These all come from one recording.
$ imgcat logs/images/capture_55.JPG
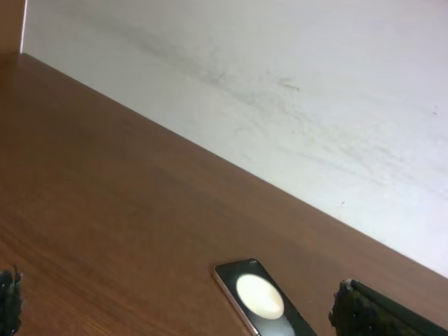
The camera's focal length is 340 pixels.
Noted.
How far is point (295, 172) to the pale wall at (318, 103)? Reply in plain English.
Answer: The real-world distance between point (295, 172) and the pale wall at (318, 103) is approximately 0.125 m.
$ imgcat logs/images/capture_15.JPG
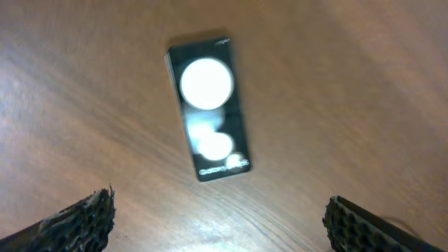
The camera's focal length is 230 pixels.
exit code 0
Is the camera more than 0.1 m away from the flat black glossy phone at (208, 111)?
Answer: Yes.
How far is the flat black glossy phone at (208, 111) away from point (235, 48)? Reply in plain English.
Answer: The distance of the flat black glossy phone at (208, 111) from point (235, 48) is about 0.079 m.
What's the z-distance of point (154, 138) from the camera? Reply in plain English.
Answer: The z-distance from the camera to point (154, 138) is 0.271 m.
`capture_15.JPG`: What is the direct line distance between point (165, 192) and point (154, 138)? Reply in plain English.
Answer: The actual distance between point (165, 192) and point (154, 138) is close to 0.073 m.
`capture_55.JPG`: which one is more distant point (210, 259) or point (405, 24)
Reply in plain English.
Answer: Of point (210, 259) and point (405, 24), the one sitting further away is point (405, 24).
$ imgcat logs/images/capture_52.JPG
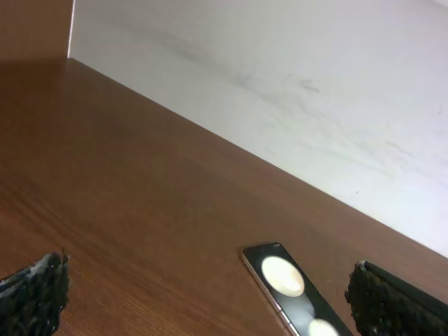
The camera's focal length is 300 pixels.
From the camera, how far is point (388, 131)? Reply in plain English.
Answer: The z-distance from the camera to point (388, 131) is 0.548 m.
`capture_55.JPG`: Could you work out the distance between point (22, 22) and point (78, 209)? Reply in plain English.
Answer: Point (22, 22) and point (78, 209) sit about 0.498 m from each other.
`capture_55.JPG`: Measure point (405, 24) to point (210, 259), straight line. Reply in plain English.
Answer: Going straight from point (405, 24) to point (210, 259) covers 0.433 m.
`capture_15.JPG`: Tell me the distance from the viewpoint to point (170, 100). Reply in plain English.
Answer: The estimated depth of point (170, 100) from the camera is 0.263 m.
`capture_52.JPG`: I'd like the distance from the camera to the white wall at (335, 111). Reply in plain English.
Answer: The depth at the white wall at (335, 111) is 0.563 m.
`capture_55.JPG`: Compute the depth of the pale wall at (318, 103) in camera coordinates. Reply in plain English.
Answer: The camera sees the pale wall at (318, 103) at a depth of 0.577 m.
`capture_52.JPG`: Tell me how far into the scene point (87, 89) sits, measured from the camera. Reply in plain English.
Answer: Point (87, 89) is at a depth of 0.587 m.
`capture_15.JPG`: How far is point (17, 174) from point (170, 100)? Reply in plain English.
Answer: In the real scene, point (17, 174) and point (170, 100) are separated by 0.198 m, point to point.
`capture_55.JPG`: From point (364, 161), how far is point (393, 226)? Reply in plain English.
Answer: The Euclidean distance from point (364, 161) to point (393, 226) measures 0.129 m.
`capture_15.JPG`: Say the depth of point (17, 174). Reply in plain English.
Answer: Point (17, 174) is at a depth of 0.261 m.
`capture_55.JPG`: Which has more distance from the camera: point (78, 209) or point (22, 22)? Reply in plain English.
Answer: Looking at point (22, 22) and point (78, 209), the one further back is point (22, 22).
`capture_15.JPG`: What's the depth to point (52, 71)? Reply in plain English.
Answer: The camera's distance to point (52, 71) comes out to 0.241 m.
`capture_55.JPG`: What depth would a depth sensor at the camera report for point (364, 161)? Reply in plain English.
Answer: Point (364, 161) sits 0.592 m from the camera.
